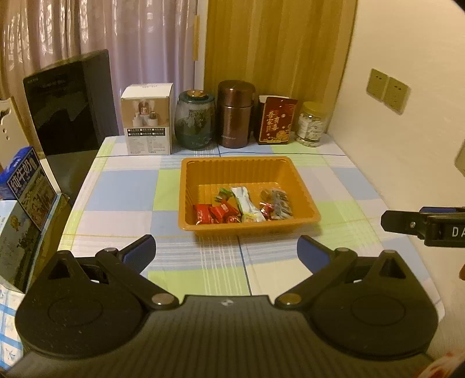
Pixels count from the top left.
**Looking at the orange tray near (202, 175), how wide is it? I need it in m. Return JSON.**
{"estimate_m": 0.274}

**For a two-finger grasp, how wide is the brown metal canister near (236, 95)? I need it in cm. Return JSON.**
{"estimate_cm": 9.9}

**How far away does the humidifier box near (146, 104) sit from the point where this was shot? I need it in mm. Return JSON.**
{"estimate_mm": 506}

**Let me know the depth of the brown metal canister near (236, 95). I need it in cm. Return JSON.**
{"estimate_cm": 57.2}

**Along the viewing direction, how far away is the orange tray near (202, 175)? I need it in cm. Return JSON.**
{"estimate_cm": 52.9}

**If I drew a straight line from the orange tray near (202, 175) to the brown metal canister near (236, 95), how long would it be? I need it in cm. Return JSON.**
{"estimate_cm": 24.6}

